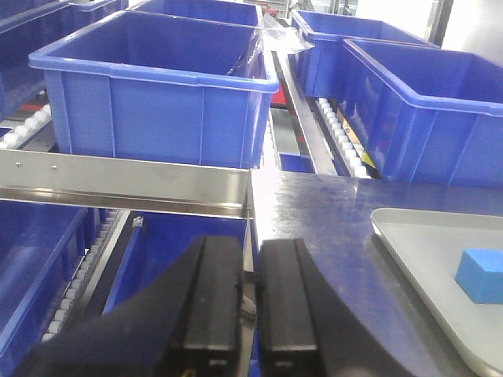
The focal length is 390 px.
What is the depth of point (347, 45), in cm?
91.0
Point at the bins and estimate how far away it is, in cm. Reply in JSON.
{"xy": [156, 103], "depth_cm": 57.1}
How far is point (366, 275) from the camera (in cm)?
38.3
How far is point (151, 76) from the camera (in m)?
0.541
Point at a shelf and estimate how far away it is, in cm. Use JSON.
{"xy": [119, 180], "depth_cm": 63.2}
